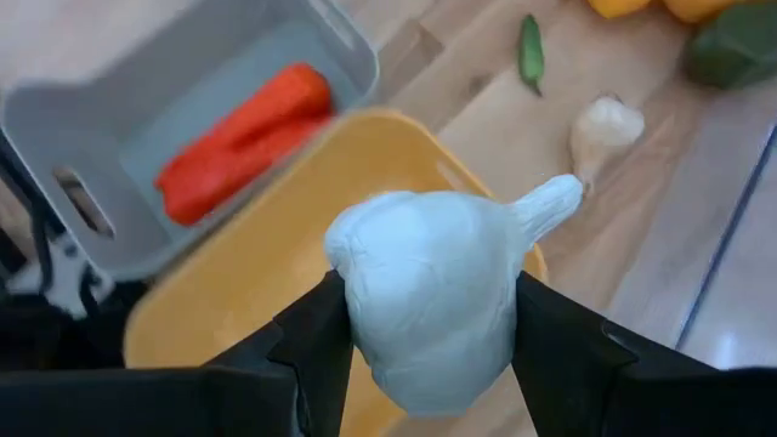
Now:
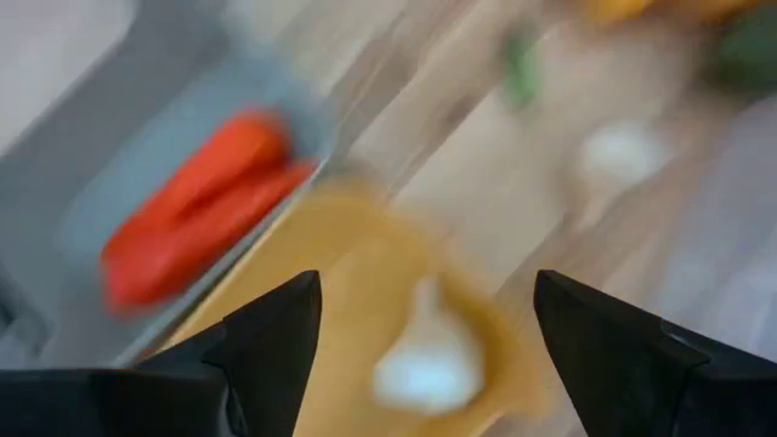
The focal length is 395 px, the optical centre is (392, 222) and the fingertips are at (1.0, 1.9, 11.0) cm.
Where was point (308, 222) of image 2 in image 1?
[353, 142]
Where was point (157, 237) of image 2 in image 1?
[211, 162]
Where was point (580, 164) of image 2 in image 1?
[577, 132]
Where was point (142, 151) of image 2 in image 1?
[204, 95]
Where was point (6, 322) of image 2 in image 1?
[85, 220]
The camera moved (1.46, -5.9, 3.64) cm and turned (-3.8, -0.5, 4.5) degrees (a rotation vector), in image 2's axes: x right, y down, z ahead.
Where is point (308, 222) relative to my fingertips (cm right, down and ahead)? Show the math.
Match in image 1: (353, 142)
Lens distortion: small
Corrected for the turn = (353, 142) rotated by (3.8, 0.5, -4.5) degrees = (349, 118)
Parallax in y = 118 - 222 = -104 px
Pixels from centre = 118 - 222 = -104 px
Depth = (focal length * move down - pixels from centre * move ahead) / parallax = (395 * (-5.9) - (-104) * 3.64) / (-104) = (-2330.5 - (-378.56)) / (-104) = -1951.94 / (-104) = 18.8 cm
Right of the camera = (x - centre x) * depth / focal length = (308 - 392) * 18.8 / 395 = -4.0 cm
Down from the camera = (y - centre y) * depth / focal length = (222 - 222) * 18.8 / 395 = 0.0 cm
From the fingertips = (right, down, depth) - fingertips = (-4.0, 0.0, 18.8) - (1.0, 1.9, 11.0) = (-5.0, -1.9, 7.8) cm
Between the fingers? no
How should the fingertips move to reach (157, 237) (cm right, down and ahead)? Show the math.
Match in image 1: (211, 162)
Lens distortion: small
Corrected for the turn = (211, 162) rotated by (3.8, 0.5, -4.5) degrees = (208, 150)
Parallax in y = 150 - 237 = -87 px
Pixels from centre = 150 - 222 = -72 px
Depth = (focal length * move down - pixels from centre * move ahead) / parallax = (395 * (-5.9) - (-72) * 3.64) / (-87) = (-2330.5 - (-262.08)) / (-87) = -2068.42 / (-87) = 23.8 cm
Right of the camera = (x - centre x) * depth / focal length = (157 - 392) * 23.8 / 395 = -14.2 cm
Down from the camera = (y - centre y) * depth / focal length = (237 - 222) * 23.8 / 395 = 0.9 cm
From the fingertips = (right, down, depth) - fingertips = (-14.2, 0.9, 23.8) - (1.0, 1.9, 11.0) = (-15.2, -1.0, 12.8) cm
Between the fingers? no
